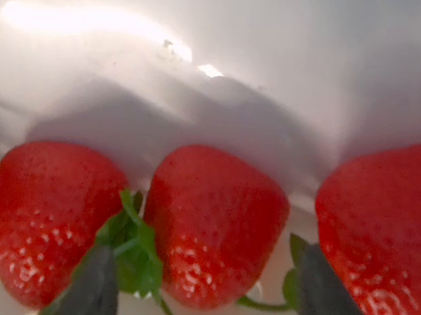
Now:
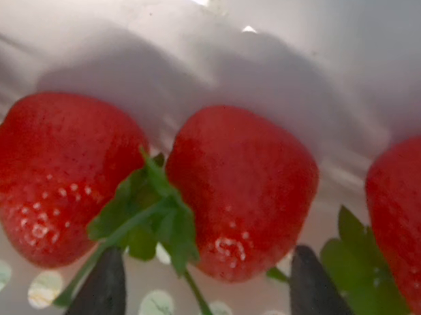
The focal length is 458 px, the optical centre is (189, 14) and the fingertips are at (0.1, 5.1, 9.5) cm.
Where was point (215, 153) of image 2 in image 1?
[188, 189]
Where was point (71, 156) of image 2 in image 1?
[52, 203]
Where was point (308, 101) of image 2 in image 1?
[268, 133]
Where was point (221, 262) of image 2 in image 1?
[194, 292]
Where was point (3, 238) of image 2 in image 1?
out of view
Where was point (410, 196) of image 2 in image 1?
[346, 208]
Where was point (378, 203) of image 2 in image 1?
[321, 218]
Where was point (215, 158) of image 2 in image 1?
[188, 194]
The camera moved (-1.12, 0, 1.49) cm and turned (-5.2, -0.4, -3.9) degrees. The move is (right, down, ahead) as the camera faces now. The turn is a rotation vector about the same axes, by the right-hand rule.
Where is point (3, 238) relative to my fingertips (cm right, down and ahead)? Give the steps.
Match in image 1: out of view, so can't triangulate
Estimated depth ≈ 12.7 cm
Right of the camera ≈ -5.2 cm
Down from the camera ≈ 5.8 cm
Offset = (right, down, depth) − fingertips = (-5.2, 5.8, 12.7) − (0.1, 5.1, 9.5) = (-5.3, 0.7, 3.2) cm
Between the fingers? no
